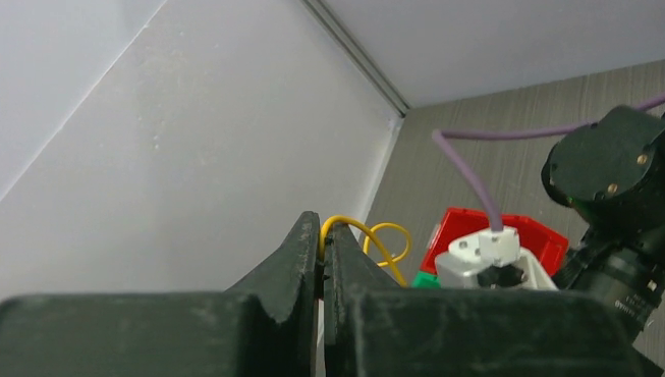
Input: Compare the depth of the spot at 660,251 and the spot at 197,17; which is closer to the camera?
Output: the spot at 660,251
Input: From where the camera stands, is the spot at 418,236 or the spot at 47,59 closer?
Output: the spot at 47,59
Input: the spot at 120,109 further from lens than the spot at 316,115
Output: no
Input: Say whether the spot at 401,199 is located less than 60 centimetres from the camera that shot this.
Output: no
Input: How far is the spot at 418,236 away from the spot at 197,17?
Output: roughly 57.1 centimetres
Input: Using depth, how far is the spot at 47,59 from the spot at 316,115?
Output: roughly 49.4 centimetres
